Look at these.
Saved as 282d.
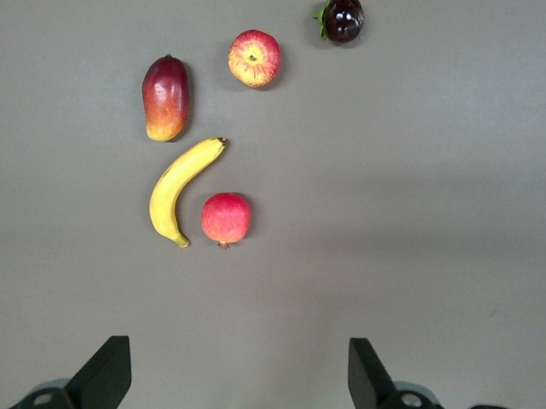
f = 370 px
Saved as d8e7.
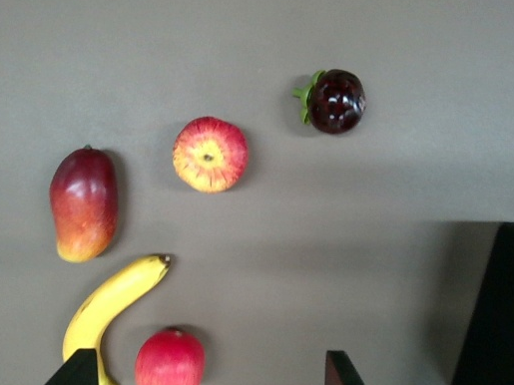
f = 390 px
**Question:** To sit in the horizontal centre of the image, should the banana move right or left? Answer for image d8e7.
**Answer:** Right.

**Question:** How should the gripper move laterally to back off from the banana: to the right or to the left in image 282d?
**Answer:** Right.

